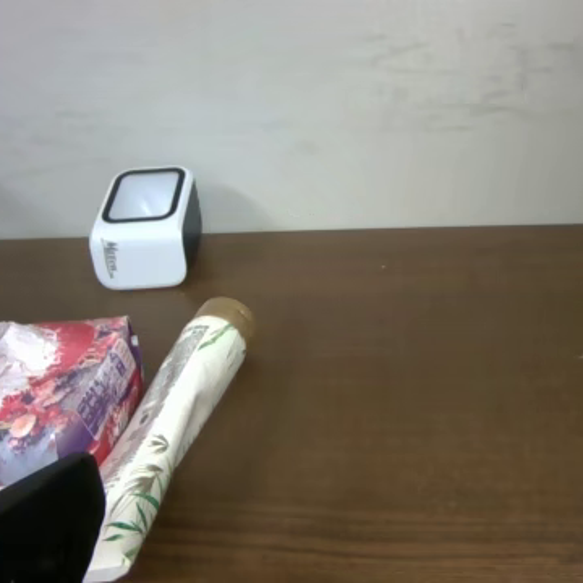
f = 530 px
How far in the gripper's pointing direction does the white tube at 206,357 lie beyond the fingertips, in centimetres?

Approx. 22.3 centimetres.

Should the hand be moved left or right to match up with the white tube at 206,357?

Left.

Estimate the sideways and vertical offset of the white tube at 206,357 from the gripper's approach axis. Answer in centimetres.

10.3 centimetres left, 11.2 centimetres down.

